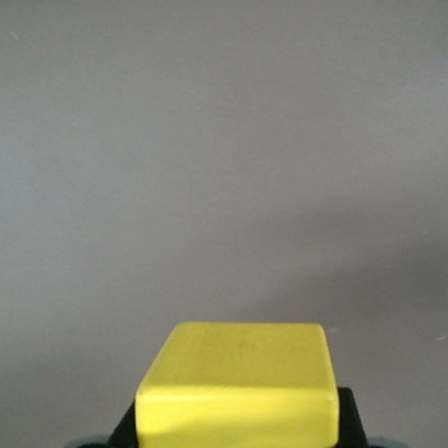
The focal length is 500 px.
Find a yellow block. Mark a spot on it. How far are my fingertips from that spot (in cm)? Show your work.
Where the fingertips would meet: pixel (249, 415), depth ≈ 16.4 cm
Yellow block: pixel (237, 400), depth ≈ 12.2 cm
Ahead = object depth - fingertip depth = 12.2 - 16.4 = -4.2 cm
Right of the fingertips ≈ 0.0 cm
Down from the fingertips ≈ -1.9 cm
Straight-line distance = sqrt(ahead^2 + right^2 + down^2) = sqrt((-4.2)^2 + 0.0^2 + (-1.9)^2) = 4.6 cm
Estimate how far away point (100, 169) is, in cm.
38.1
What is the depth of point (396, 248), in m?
0.41
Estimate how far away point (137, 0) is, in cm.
37.1
